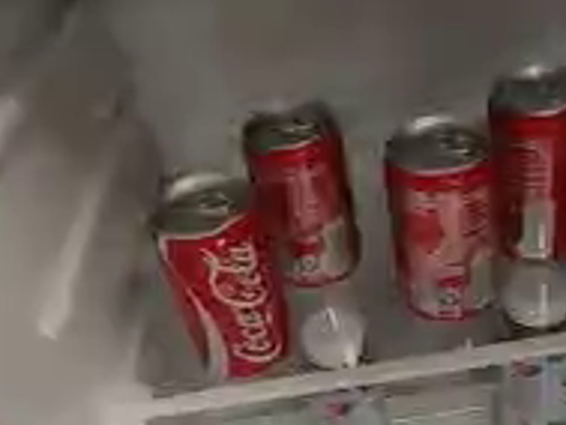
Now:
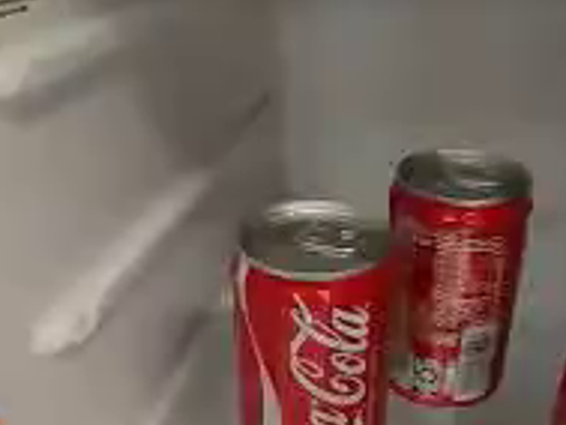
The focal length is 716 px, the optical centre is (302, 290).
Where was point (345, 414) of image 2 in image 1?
[259, 311]
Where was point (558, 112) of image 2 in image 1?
[353, 32]
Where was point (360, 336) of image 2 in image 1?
[251, 259]
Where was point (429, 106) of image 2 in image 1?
[254, 54]
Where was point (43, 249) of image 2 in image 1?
[25, 270]
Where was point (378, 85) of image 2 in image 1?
[209, 48]
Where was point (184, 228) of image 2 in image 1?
[102, 217]
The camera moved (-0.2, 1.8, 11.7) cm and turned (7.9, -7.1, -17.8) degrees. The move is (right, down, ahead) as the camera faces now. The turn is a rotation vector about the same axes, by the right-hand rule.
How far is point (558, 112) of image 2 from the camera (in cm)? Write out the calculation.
In image 1: (353, 32)
Lens distortion: small
With the camera's turn undone = (353, 32) rotated by (-7.9, 7.1, 17.8) degrees = (500, 174)
Shift in y = 174 - 112 = 62 px
Pixels from centre = 174 - 290 = -116 px
Depth = (focal length * move down - pixels from centre * move ahead) / shift = (716 * 1.8 - (-116) * 11.7) / 62 = (1288.8 - (-1357.2)) / 62 = 2646 / 62 = 42.7 cm
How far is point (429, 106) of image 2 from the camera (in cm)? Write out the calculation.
In image 1: (254, 54)
Lens distortion: small
With the camera's turn undone = (254, 54) rotated by (-7.9, 7.1, 17.8) degrees = (399, 167)
Shift in y = 167 - 106 = 61 px
Pixels from centre = 167 - 290 = -123 px
Depth = (focal length * move down - pixels from centre * move ahead) / shift = (716 * 1.8 - (-123) * 11.7) / 61 = (1288.8 - (-1439.1)) / 61 = 2727.9 / 61 = 44.7 cm
